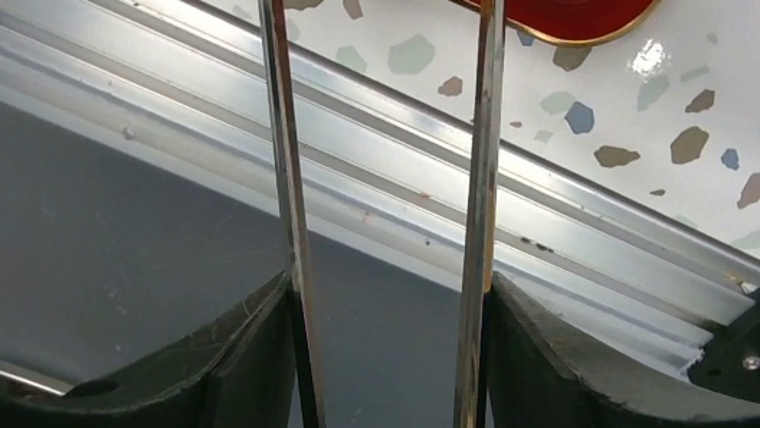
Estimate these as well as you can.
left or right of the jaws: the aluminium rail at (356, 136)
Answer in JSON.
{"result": "left"}
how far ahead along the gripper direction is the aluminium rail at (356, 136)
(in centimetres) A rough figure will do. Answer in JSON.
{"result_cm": 12}
